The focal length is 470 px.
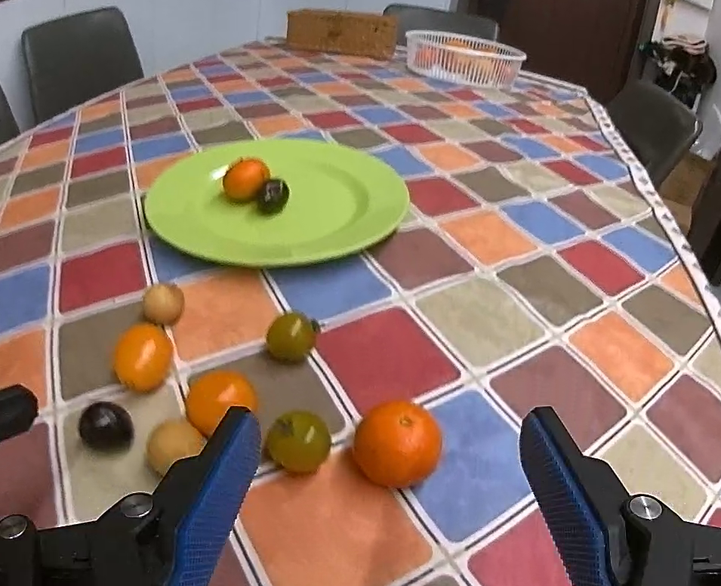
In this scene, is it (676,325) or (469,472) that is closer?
(469,472)

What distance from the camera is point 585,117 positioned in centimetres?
78.2

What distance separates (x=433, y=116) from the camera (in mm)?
634

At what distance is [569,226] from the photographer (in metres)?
0.412

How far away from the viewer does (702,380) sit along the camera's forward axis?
10.33 inches

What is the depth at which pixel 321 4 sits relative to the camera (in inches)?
72.03

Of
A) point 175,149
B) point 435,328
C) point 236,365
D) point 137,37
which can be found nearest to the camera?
point 236,365

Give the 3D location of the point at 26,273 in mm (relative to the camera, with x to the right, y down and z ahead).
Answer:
(-261, -14, 295)

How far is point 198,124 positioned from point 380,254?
0.357 metres

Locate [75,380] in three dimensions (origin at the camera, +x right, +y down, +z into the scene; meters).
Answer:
(-0.164, 0.050, 0.228)

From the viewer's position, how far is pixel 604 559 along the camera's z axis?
6.5 cm

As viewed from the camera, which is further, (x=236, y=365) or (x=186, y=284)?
(x=186, y=284)

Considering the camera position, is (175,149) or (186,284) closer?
(186,284)

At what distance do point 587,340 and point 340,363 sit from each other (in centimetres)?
16.7

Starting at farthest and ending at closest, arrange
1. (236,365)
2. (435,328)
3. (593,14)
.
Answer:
(593,14), (435,328), (236,365)

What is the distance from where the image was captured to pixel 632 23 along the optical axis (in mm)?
1798

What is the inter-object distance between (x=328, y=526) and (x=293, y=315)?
113mm

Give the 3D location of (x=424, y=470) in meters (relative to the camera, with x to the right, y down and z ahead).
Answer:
(0.027, 0.076, 0.188)

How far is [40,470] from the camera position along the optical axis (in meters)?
0.181

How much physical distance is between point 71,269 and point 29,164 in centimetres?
27.6

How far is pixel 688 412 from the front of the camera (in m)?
0.239

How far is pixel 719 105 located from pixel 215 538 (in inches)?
88.02

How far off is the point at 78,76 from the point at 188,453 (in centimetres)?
121.2
